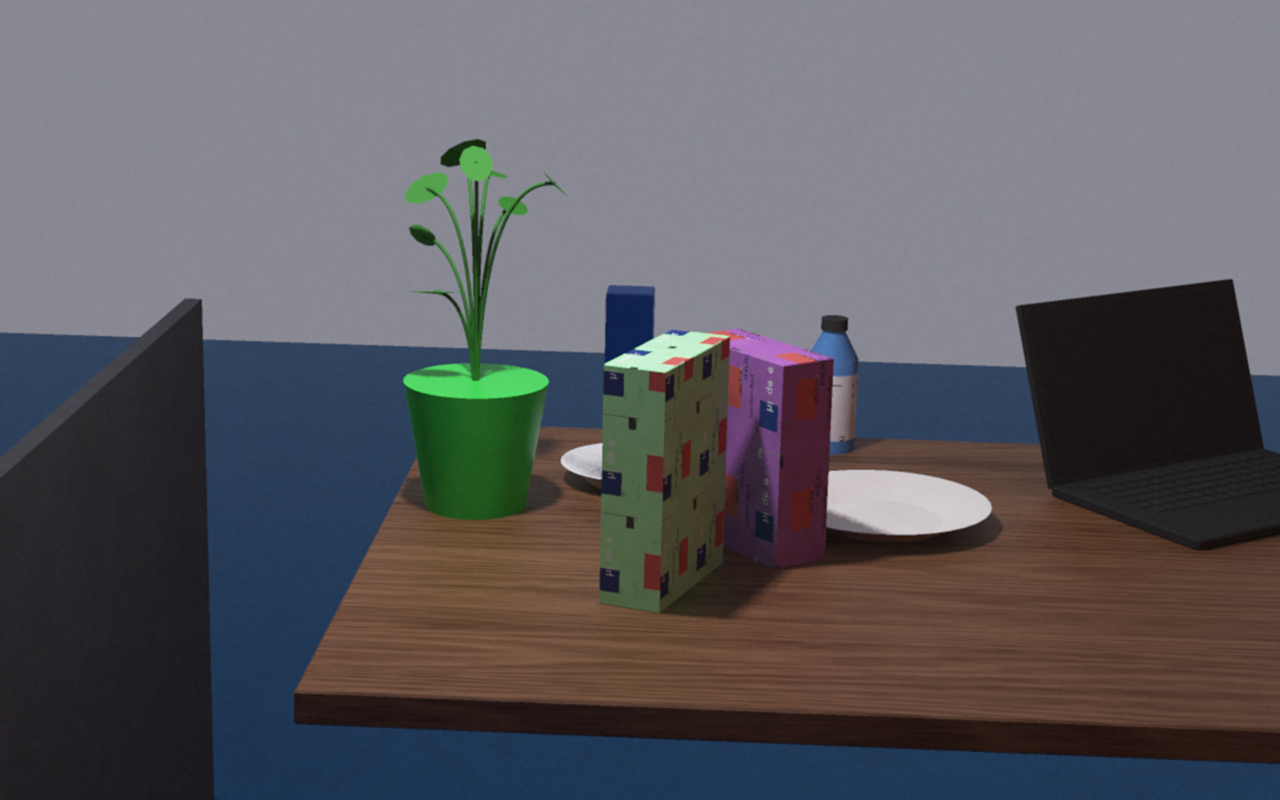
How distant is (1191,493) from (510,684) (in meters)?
0.88

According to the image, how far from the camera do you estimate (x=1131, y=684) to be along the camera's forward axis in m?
1.93

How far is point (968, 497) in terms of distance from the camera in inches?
93.71

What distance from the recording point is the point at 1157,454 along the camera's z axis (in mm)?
2533

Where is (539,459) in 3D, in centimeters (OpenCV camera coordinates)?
(-11.1, 6.6, 254.8)

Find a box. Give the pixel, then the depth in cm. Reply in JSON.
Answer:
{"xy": [777, 450], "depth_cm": 217.0}

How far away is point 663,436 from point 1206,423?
821mm

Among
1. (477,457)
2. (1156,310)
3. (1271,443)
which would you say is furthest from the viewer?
(1271,443)

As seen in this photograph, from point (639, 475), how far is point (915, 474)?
492mm

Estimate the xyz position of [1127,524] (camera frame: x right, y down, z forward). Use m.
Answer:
(0.499, 0.127, 2.363)

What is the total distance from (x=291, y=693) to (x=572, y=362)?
9.036 ft

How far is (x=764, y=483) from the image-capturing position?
219.3cm

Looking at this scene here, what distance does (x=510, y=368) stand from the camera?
2.40m

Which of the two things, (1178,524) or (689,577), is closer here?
(689,577)

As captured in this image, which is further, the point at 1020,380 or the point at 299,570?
the point at 1020,380

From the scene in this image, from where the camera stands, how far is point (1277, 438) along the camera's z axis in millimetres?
6322

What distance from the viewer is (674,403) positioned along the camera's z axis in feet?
6.70

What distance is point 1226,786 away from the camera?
4.04 metres
